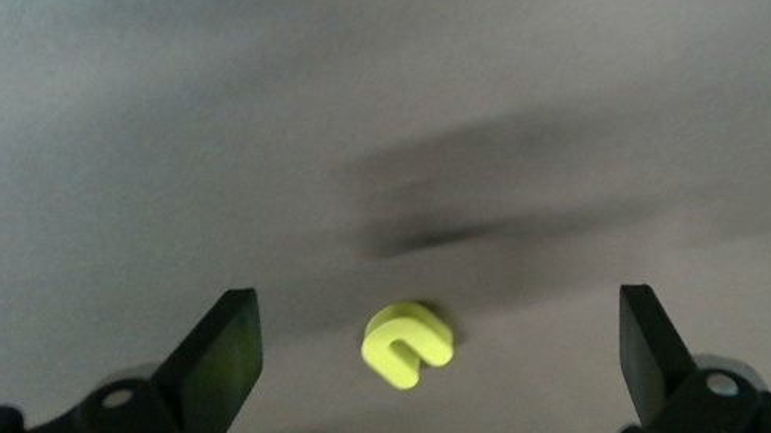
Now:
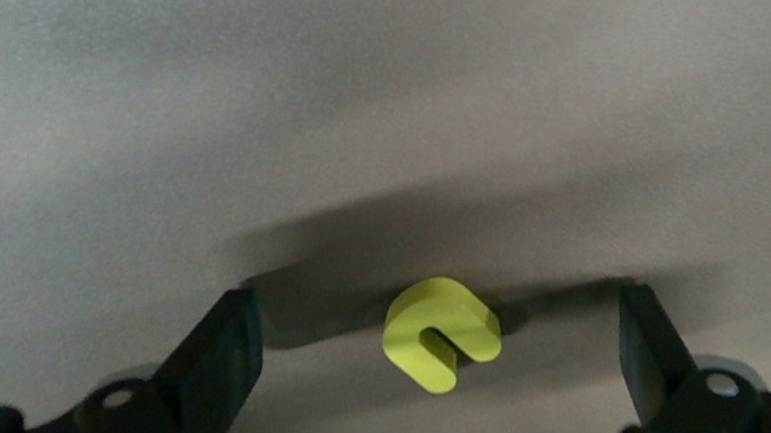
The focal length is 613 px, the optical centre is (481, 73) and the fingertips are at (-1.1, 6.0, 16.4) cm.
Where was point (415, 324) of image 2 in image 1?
[387, 336]
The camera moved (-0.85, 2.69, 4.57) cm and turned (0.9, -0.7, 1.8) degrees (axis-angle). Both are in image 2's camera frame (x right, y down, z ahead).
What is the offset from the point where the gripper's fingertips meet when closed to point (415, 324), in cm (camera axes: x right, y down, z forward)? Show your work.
Match in image 1: (387, 336)
Lens distortion: small
Without the rotation = (387, 336) rotated by (-0.9, 0.7, -1.8) degrees = (403, 350)
Shift in y = 350 − 324 = 26 px
Pixels from centre = 350 − 73 = 277 px
Depth = (focal length × move down − pixels from centre × move ahead) ÷ shift = (613 × 2.69 − 277 × 4.57) ÷ 26 = (1648.97 − 1265.89) ÷ 26 = 383.08 ÷ 26 = 14.7 cm
Right of the camera = (x − centre x) × depth ÷ focal length = (415 − 481) × 14.7 ÷ 613 = -1.6 cm
Down from the camera = (y − centre y) × depth ÷ focal length = (324 − 73) × 14.7 ÷ 613 = 6.0 cm
From the fingertips = (right, down, depth) − fingertips = (-1.6, 6.0, 14.7) − (-1.1, 6.0, 16.4) = (-0.5, 0.0, -1.7) cm
If I closed now, would that point be between the fingertips? yes
